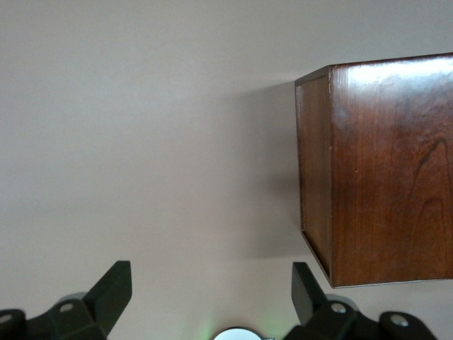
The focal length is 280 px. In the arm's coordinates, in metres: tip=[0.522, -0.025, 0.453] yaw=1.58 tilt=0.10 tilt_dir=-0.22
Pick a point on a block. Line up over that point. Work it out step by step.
Block: pixel (375, 120)
Going straight down, the gripper lands at: (228, 162)
Error right in the picture ≈ 0.213 m
Error up in the picture ≈ 0.090 m
Picture right, in the arm's axes = (cos(yaw), sin(yaw)) = (cos(1.58), sin(1.58)) = (-0.009, 1.000)
Picture up, in the arm's axes = (-sin(yaw), cos(yaw)) = (-1.000, -0.009)
Move = error right × picture right + error up × picture up = 0.213 × (-0.009, 1.000) + 0.090 × (-1.000, -0.009) = (-0.092, 0.212) m
New position = tip + move = (0.522, -0.025) + (-0.092, 0.212) = (0.430, 0.187) m
Distance to move = √((-0.092)² + 0.212²) = 0.231 m
Already lined up (within 0.02 m)? 0.231 ≥ 0.02, so no
